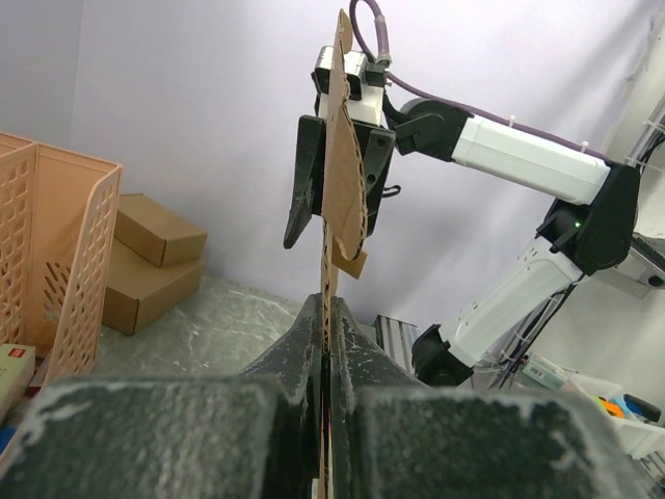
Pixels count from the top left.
Operator: How far away from the viewer does the spot at pixel (67, 351) sit?
Robot: About 40.7 centimetres
Operator: Give the depth of the spot at pixel (420, 307) relative to the camera.
Robot: About 90.2 centimetres
Operator: How far is it from the spot at pixel (67, 351) over to the spot at pixel (521, 29)?
Robot: About 85.4 centimetres
Operator: Is it the spot at pixel (543, 208) or the spot at pixel (60, 153) that's closer to the camera?
Robot: The spot at pixel (60, 153)
Operator: Give me the range from the camera to the spot at pixel (521, 29).
Robot: About 72.9 centimetres
Operator: Please determine how far apart the spot at pixel (543, 208) and the spot at pixel (328, 32) are.
Robot: About 53.4 centimetres
Operator: Please give distance of the spot at pixel (420, 307) from the spot at pixel (225, 348).
Robot: About 44.8 centimetres
Operator: At what distance from the camera does the spot at pixel (225, 348) appear?
Robot: About 64.1 centimetres
